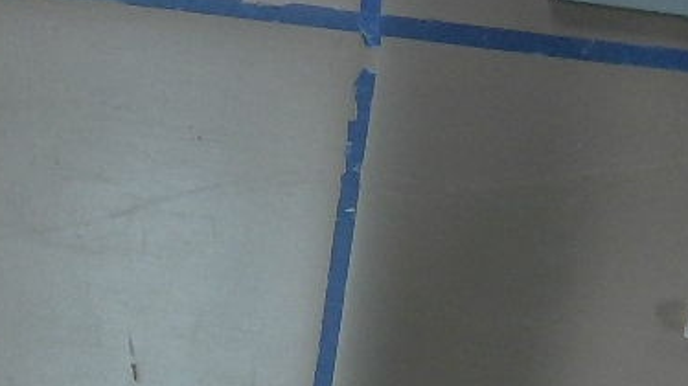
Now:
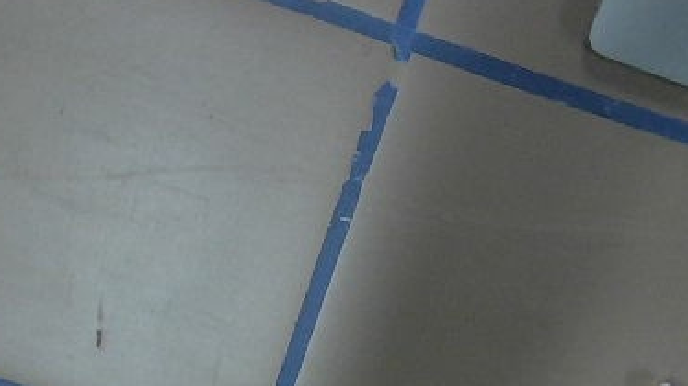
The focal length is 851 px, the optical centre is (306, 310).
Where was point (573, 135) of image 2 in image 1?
[555, 84]
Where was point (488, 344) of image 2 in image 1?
[512, 305]
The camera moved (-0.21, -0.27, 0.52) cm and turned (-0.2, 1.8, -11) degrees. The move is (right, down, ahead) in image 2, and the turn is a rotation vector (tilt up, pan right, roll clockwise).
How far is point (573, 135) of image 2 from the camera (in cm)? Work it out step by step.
Match in image 1: (555, 84)
Lens distortion: small
Corrected for the turn = (555, 84) rotated by (0.2, -1.8, 11) degrees = (565, 132)
Disparity in x = 565 - 573 = -8 px, too small to triangulate
Depth by eye ≈ 41.7 cm
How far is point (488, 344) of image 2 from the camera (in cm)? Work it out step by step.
Match in image 1: (512, 305)
Lens distortion: small
Corrected for the turn = (512, 305) rotated by (0.2, -1.8, 11) degrees = (482, 339)
Disparity in x = 482 - 488 = -6 px, too small to triangulate
Depth by eye ≈ 44.5 cm
